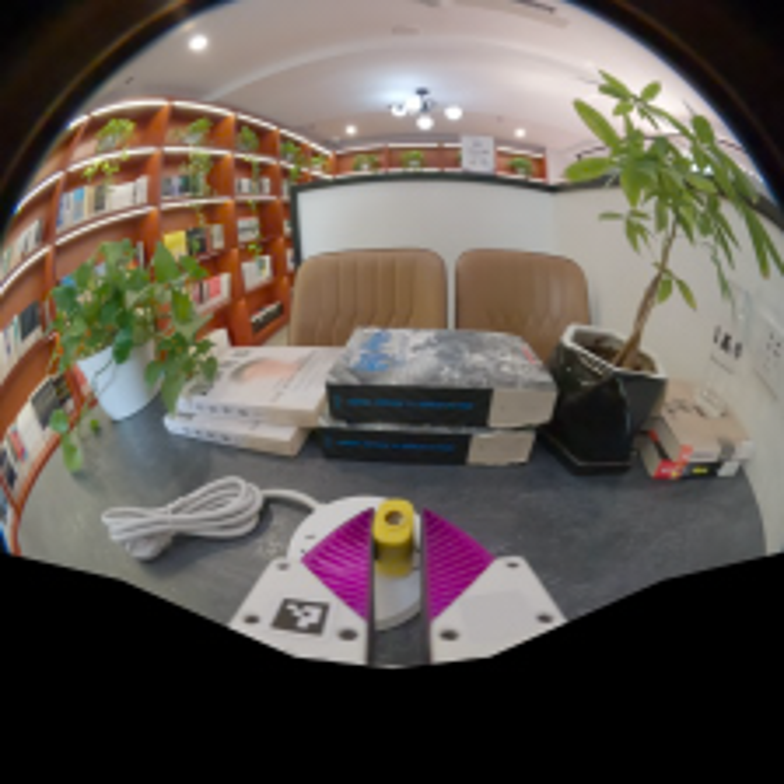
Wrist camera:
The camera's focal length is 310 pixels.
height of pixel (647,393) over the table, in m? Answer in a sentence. Relative to the table, the height of pixel (647,393) is 0.100 meters.
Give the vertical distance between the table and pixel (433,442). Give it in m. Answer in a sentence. Pixel (433,442) is 0.029 meters above the table.
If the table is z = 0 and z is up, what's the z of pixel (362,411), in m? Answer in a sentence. Pixel (362,411) is 0.059 meters above the table.
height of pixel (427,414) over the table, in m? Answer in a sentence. Relative to the table, the height of pixel (427,414) is 0.057 meters.
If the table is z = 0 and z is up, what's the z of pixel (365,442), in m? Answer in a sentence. Measured up from the table, pixel (365,442) is at 0.026 meters.
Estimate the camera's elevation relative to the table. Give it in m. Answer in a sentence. The lens's height over the table is 0.212 meters.
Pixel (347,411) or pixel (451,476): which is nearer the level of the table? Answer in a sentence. Of pixel (347,411) and pixel (451,476), pixel (451,476) is lower.
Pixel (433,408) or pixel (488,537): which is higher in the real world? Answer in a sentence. Of pixel (433,408) and pixel (488,537), pixel (433,408) is higher.
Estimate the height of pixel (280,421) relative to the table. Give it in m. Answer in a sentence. Measured up from the table, pixel (280,421) is at 0.034 meters.
